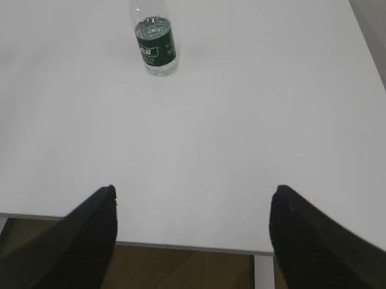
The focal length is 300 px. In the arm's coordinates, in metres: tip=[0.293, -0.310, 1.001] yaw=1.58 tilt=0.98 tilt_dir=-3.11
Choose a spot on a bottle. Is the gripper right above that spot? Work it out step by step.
Bottle: at (156, 42)
Going straight down, the gripper lands at: (194, 270)
Gap right in the picture ≈ -0.055 m
Gap up in the picture ≈ 0.324 m
Picture right, in the arm's axes = (cos(yaw), sin(yaw)) = (cos(1.58), sin(1.58)) = (-0.009, 1.000)
Picture up, in the arm's axes = (-sin(yaw), cos(yaw)) = (-1.000, -0.009)
Move = gap right · picture right + gap up · picture up = -0.055 · (-0.009, 1.000) + 0.324 · (-1.000, -0.009) = (-0.324, -0.058) m
New position = tip + move = (0.293, -0.310) + (-0.324, -0.058) = (-0.031, -0.368) m
Length of the move = √((-0.324)² + (-0.058)²) = 0.329 m
Lined up (within 0.02 m)? 0.329 ≥ 0.02, so no
